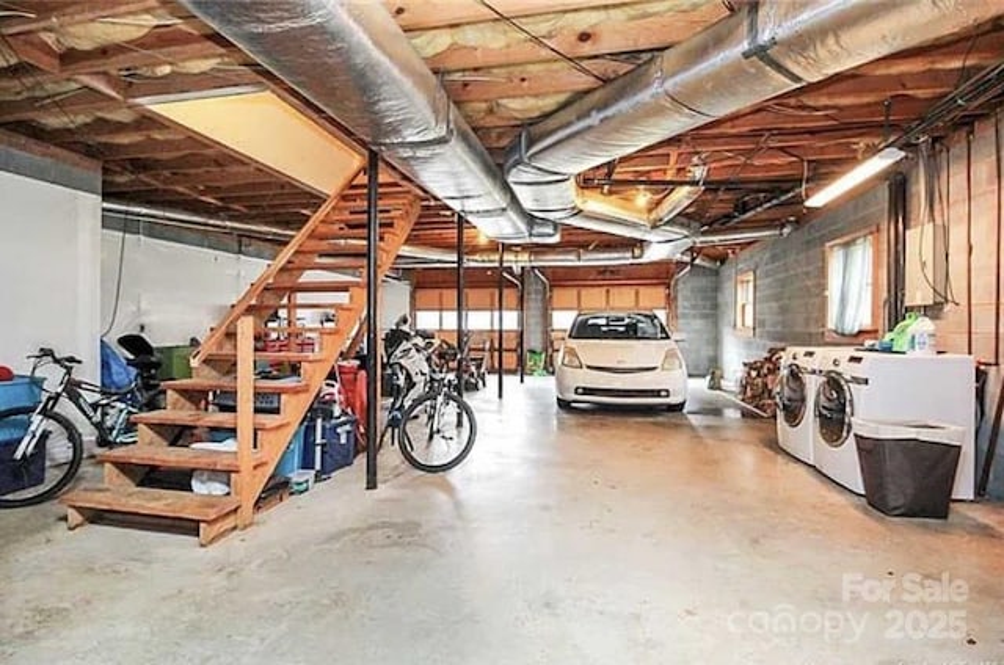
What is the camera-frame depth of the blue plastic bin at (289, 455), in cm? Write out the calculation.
Edges: (303, 425), (276, 476)
True size across the view: about 36.8 cm
Size in pixels = sqrt((303 - 276)^2 + (476 - 425)^2) = 58 px
Focal length: about 610 px
Distance from the camera = focal length * true size / size in pixels = 610 * 36.8 / 58 = 387.0 cm
